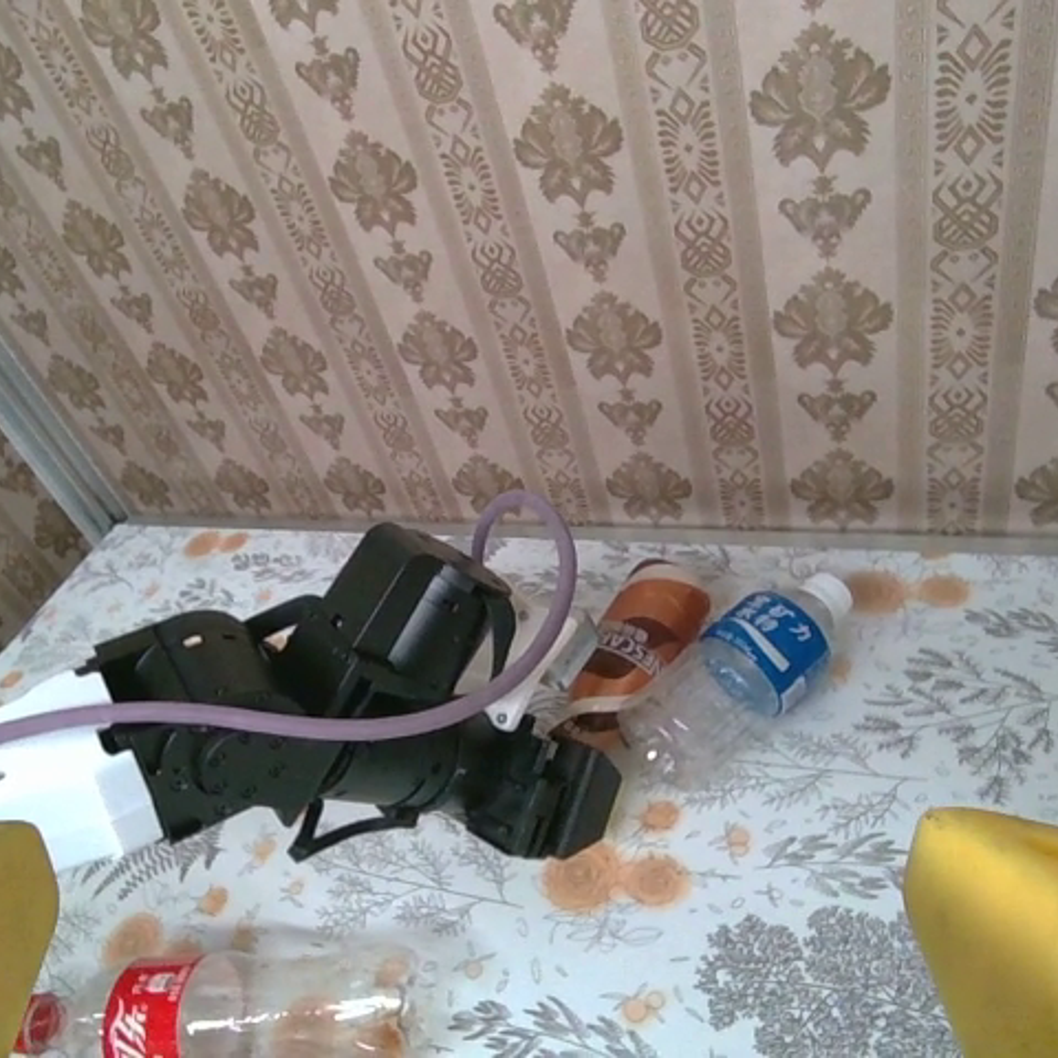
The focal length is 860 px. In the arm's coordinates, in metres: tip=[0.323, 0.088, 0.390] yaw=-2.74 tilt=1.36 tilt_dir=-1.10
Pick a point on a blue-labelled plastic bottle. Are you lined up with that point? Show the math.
Blue-labelled plastic bottle: pixel (759, 660)
Spot straight below the gripper: below the image
Offset right in the image ≈ 0.076 m
Offset up in the image ≈ 0.286 m
Image right, in the arm's axes = (cos(yaw), sin(yaw)) = (cos(-2.74), sin(-2.74)) = (-0.920, -0.391)
Image up, in the arm's axes = (-sin(yaw), cos(yaw)) = (0.391, -0.920)
Move = offset right × image right + offset up × image up = 0.076 × (-0.920, -0.391) + 0.286 × (0.391, -0.920) = (0.042, -0.293) m
Goal = tip + move = (0.323, 0.088) + (0.042, -0.293) = (0.365, -0.205) m
Length of the move = √(0.042² + (-0.293)²) = 0.296 m
Lined up (within 0.02 m)? 0.296 ≥ 0.02, so no
